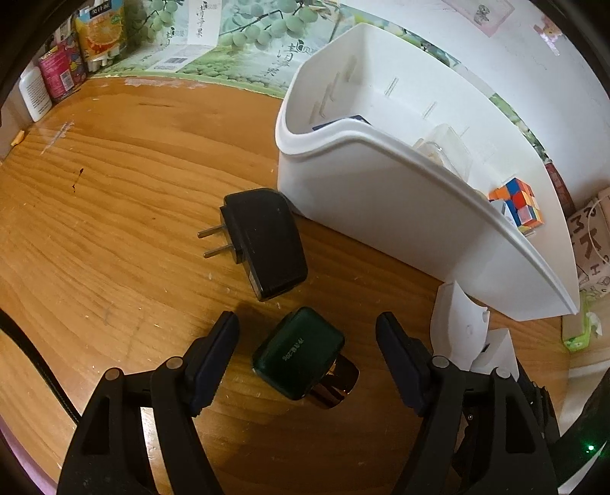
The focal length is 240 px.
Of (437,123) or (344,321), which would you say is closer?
(344,321)

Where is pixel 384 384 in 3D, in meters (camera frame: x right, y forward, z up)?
(0.050, 0.127, -0.083)

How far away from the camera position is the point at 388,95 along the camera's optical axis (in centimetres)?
23.7

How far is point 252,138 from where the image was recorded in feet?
0.55

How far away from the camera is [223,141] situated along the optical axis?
16.0 centimetres

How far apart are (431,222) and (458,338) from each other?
0.09 metres

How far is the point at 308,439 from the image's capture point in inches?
4.16

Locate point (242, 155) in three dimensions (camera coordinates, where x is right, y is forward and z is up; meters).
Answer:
(-0.047, 0.159, 0.074)

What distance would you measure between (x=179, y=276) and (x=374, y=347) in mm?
125

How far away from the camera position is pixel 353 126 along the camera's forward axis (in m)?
0.07

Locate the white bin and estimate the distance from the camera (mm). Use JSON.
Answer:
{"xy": [381, 198], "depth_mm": 103}

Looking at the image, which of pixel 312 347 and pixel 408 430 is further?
pixel 408 430

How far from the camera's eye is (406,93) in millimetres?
226

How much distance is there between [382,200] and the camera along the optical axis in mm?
103

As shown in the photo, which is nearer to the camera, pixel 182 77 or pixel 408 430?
pixel 408 430

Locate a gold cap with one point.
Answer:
(336, 382)

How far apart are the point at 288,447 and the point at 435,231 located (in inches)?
5.74

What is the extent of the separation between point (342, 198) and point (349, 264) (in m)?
0.05

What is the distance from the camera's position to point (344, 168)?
0.09m

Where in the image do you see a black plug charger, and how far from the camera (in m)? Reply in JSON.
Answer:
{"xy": [267, 244], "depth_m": 0.116}
